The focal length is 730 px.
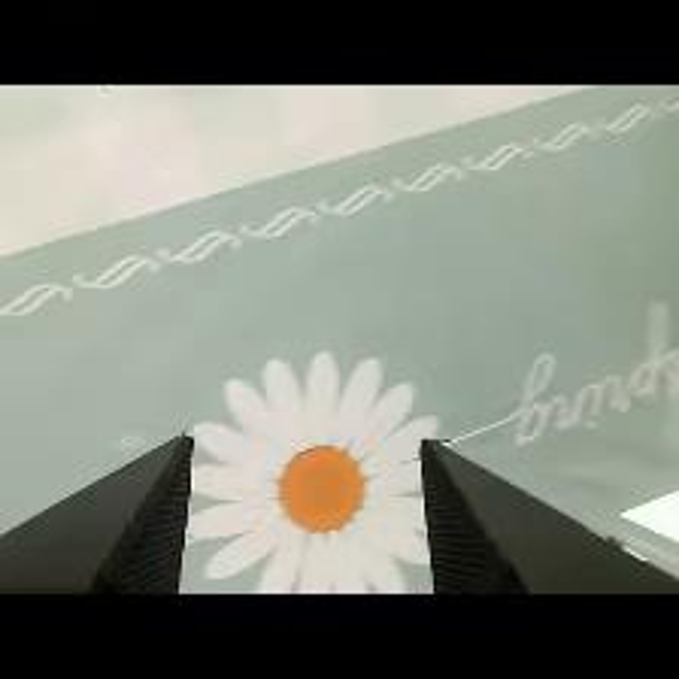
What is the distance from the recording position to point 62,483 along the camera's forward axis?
28.8 centimetres

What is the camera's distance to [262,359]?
0.304m

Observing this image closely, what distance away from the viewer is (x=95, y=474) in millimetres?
291

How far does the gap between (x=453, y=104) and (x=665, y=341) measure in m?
0.153

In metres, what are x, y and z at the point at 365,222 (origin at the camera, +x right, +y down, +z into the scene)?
(0.021, -0.055, 0.310)

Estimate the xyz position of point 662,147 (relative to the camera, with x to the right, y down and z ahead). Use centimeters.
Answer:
(16.3, -9.6, 34.3)

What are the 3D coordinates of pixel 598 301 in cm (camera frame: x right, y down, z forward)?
(13.2, -2.3, 34.0)

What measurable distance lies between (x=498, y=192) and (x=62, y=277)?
0.189 m

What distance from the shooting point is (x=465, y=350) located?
326mm

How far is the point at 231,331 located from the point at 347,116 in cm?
10.2

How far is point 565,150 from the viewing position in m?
0.331

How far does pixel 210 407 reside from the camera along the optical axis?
301 millimetres

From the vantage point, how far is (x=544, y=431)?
33.7 cm

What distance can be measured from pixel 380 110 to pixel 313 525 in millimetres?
180

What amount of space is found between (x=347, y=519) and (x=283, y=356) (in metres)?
0.078

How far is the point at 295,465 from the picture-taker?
1.020ft

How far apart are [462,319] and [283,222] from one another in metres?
0.091

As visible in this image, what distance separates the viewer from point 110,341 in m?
0.289
